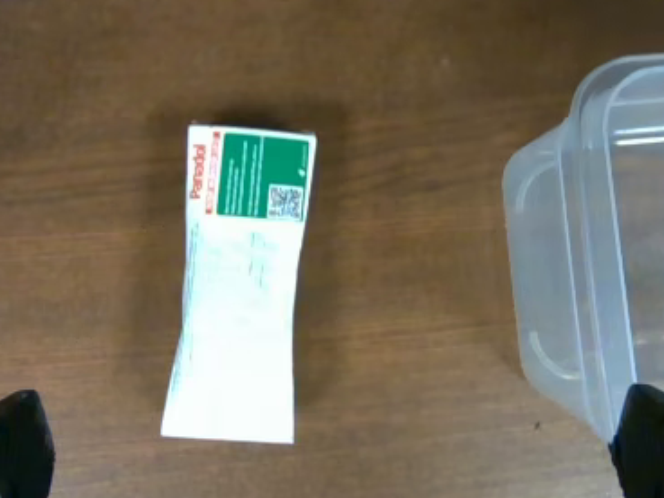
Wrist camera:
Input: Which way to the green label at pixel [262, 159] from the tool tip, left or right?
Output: left
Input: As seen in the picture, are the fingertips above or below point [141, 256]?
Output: below
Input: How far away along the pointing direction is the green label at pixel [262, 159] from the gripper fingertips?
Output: 15 centimeters
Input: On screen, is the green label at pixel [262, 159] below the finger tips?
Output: no
